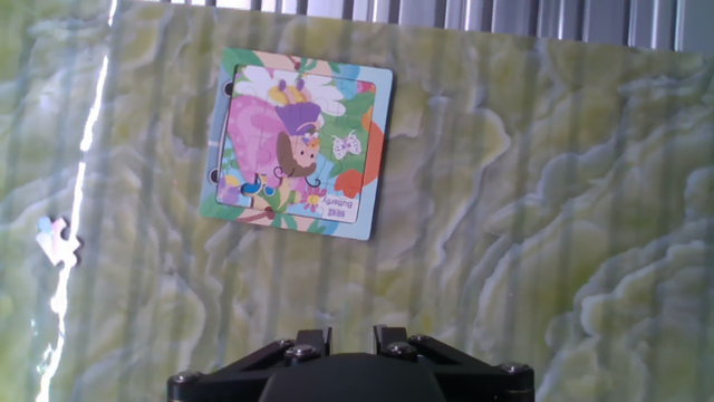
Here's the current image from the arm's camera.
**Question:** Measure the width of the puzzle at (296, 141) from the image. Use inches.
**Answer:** 5.8 inches

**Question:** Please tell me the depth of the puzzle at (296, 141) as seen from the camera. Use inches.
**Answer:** 17.0 inches

